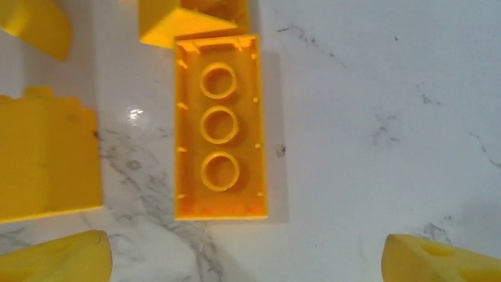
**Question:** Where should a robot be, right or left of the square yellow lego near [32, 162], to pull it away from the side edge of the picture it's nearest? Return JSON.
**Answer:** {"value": "right"}

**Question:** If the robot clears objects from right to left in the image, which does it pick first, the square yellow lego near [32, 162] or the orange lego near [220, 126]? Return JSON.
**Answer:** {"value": "the orange lego"}

